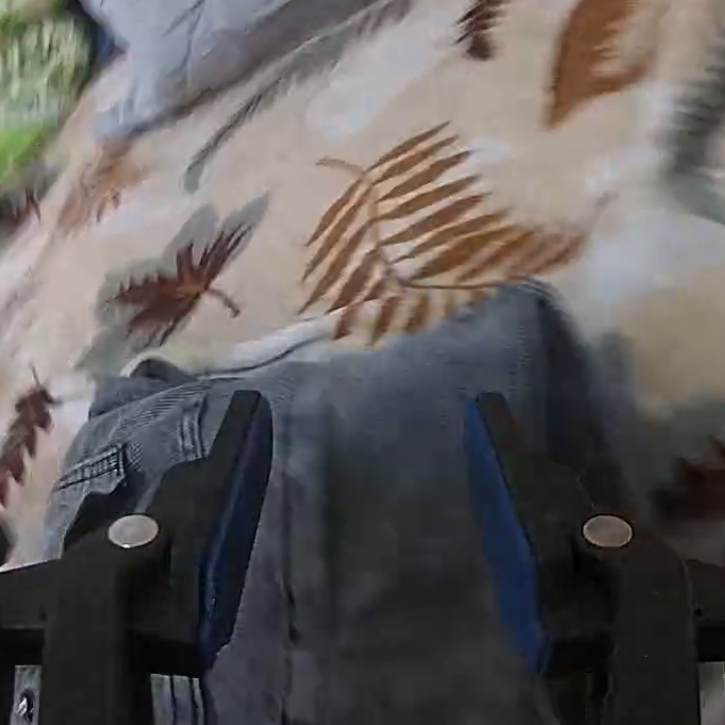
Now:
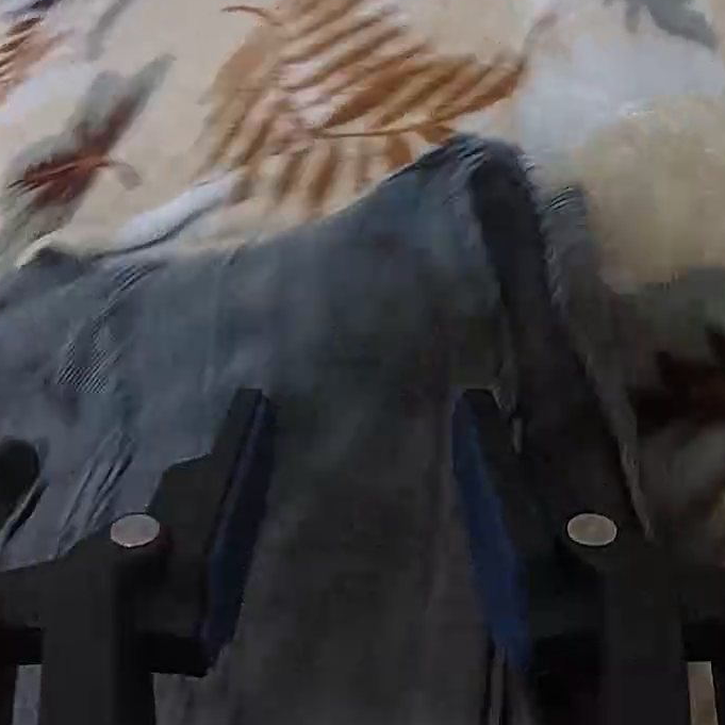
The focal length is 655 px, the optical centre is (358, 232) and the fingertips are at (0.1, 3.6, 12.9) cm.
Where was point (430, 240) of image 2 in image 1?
[488, 354]
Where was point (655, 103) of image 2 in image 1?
[684, 269]
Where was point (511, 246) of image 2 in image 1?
[555, 357]
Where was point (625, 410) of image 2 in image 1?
[648, 504]
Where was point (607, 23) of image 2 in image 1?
[651, 204]
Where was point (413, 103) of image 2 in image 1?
[490, 263]
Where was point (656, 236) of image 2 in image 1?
[678, 373]
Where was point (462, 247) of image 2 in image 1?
[513, 359]
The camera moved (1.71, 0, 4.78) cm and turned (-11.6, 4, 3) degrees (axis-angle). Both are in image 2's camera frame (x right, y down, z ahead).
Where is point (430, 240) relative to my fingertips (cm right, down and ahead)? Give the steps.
Match in image 1: (488, 354)
Lens distortion: too large to triangulate
Depth by eye ≈ 13.1 cm
Right of the camera = (x − centre x) × depth / focal length = (430 − 358) × 13.1 / 655 = 1.4 cm
Down from the camera = (y − centre y) × depth / focal length = (240 − 232) × 13.1 / 655 = 0.2 cm
From the fingertips = (right, down, depth) − fingertips = (1.4, 0.2, 13.1) − (0.1, 3.6, 12.9) = (1.3, -3.4, 0.2) cm
Would closing now pinch that exact spot? no
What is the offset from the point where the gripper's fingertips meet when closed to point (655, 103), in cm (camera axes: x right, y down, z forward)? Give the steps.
Match in image 1: (684, 269)
Lens distortion: too large to triangulate
Depth by eye ≈ 14.1 cm
Right of the camera ≈ 7.0 cm
Down from the camera ≈ -3.0 cm
From the fingertips = (right, down, depth) − fingertips = (7.0, -3.0, 14.1) − (0.1, 3.6, 12.9) = (6.9, -6.6, 1.2) cm
Would closing now pinch that exact spot? no
